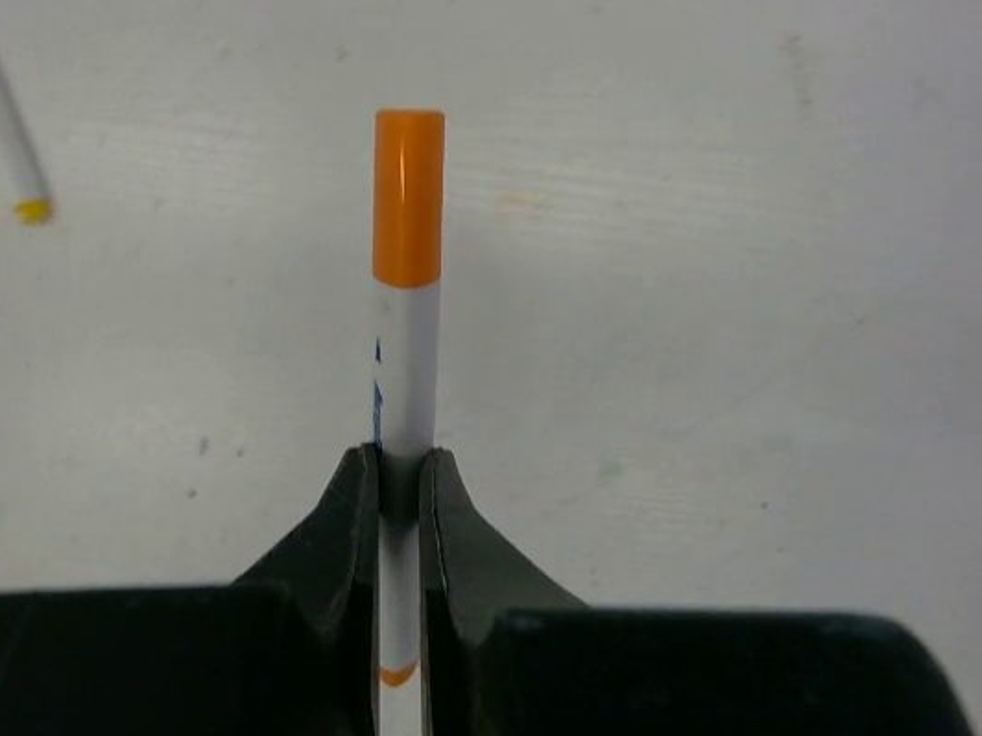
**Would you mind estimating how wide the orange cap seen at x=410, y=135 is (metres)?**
0.011 m

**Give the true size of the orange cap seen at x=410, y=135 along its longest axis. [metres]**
0.029 m

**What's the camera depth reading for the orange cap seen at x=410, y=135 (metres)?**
0.119 m

